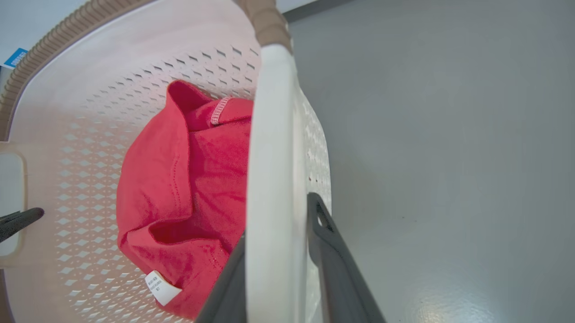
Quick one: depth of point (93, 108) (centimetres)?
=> The camera is 17.9cm from point (93, 108).
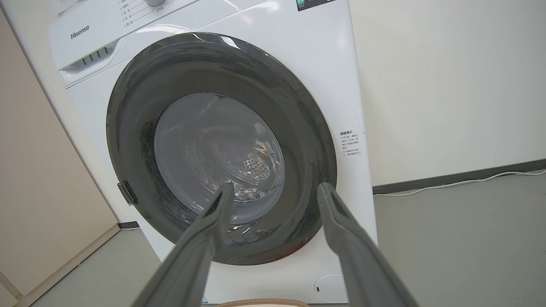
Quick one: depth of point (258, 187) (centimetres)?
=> The camera is 42.5cm from point (258, 187).
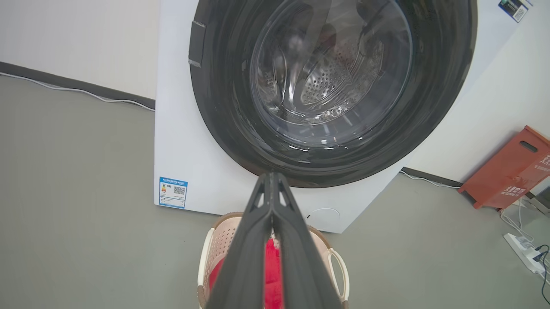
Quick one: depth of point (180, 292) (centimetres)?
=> The camera is 41.3cm from point (180, 292).
